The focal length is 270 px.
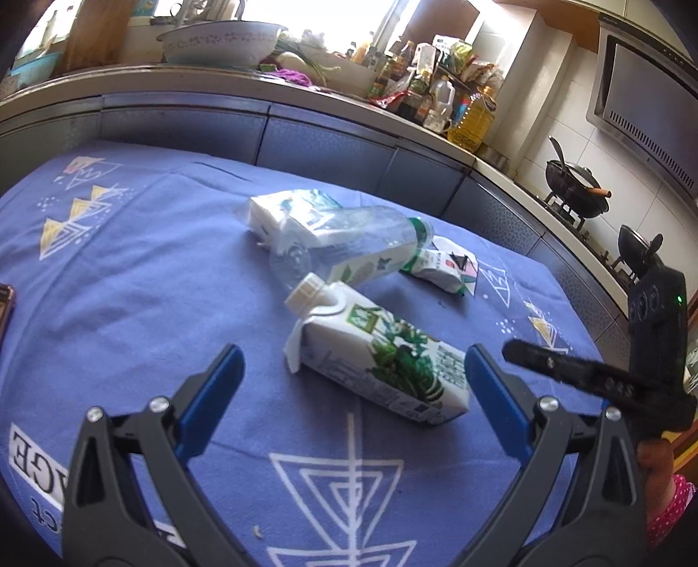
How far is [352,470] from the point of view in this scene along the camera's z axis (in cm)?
13.2

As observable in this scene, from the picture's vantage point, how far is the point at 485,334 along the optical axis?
27.5 centimetres

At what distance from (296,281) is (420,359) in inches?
4.10

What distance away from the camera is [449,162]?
2.772 feet

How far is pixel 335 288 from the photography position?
16.7cm

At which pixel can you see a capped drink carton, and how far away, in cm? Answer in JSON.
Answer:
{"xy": [374, 353], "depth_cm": 14.6}

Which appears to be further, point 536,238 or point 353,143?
point 536,238

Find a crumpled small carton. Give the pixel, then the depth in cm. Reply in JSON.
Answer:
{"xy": [444, 266], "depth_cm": 29.8}

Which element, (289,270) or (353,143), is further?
(353,143)

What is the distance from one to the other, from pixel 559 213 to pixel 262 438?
1.130m

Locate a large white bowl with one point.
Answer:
(217, 39)

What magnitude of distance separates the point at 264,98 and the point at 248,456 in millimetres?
585

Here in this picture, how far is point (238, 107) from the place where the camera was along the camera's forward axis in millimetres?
435

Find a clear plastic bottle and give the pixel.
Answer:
(349, 244)

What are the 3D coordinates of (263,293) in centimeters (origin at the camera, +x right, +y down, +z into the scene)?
(-7.0, 1.3, 20.5)

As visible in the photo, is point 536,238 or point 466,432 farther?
point 536,238

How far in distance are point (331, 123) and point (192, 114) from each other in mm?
324

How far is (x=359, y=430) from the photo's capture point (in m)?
0.154

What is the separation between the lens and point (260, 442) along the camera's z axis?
126 mm

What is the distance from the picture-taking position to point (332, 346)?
0.147 metres

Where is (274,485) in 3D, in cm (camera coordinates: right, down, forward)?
(-4.3, 11.5, 11.0)

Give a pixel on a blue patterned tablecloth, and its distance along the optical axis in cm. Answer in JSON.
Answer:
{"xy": [130, 279], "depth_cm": 15.7}
